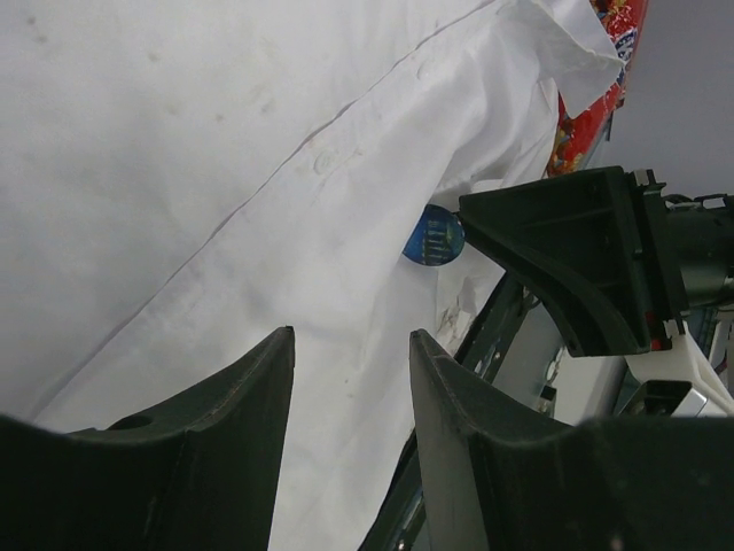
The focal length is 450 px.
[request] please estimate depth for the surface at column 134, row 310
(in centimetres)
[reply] The depth is 14.8 centimetres.
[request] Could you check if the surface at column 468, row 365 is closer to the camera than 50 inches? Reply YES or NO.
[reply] YES.
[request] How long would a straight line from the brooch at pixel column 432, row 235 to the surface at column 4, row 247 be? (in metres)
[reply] I'd say 0.206 metres.
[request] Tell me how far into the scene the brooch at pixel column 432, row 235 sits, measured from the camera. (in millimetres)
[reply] Close to 271 millimetres.
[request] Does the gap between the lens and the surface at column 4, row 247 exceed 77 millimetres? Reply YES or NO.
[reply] YES.
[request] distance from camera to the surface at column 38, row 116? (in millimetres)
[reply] The camera is 112 millimetres from the surface at column 38, row 116.
